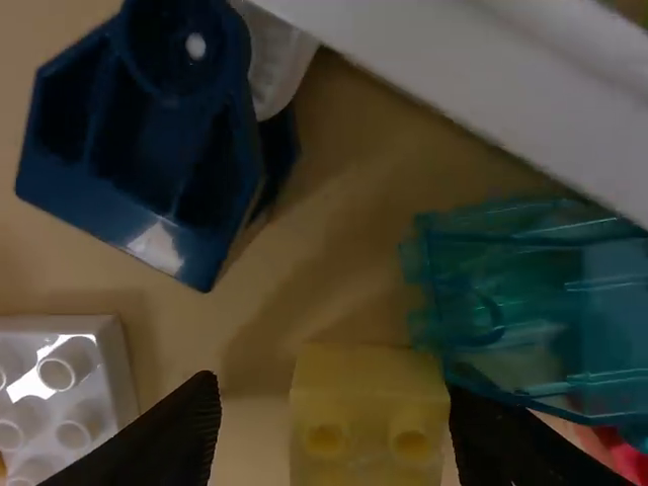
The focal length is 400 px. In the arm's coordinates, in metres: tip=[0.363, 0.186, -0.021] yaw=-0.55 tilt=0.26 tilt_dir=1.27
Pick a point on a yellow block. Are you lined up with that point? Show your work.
Yellow block: at (370, 405)
Where the gripper would land: (334, 390)
Gap right in the picture ≈ 0.008 m
Gap up in the picture ≈ 0.006 m, after correcting for the viewing angle (in raw pixels, the point is below the landing spot)
Picture right, in the arm's axes = (cos(yaw), sin(yaw)) = (cos(-0.55), sin(-0.55)) = (0.853, -0.523)
Picture up, in the arm's axes = (-sin(yaw), cos(yaw)) = (0.523, 0.853)
Move = gap right × picture right + gap up × picture up = 0.008 × (0.853, -0.523) + 0.006 × (0.523, 0.853) = (0.010, 0.001) m
Goal = tip + move = (0.363, 0.186) + (0.010, 0.001) = (0.373, 0.187) m
Length of the move = √(0.010² + 0.001²) = 0.010 m
Lined up (within 0.02 m)? 0.010 < 0.02, so yes
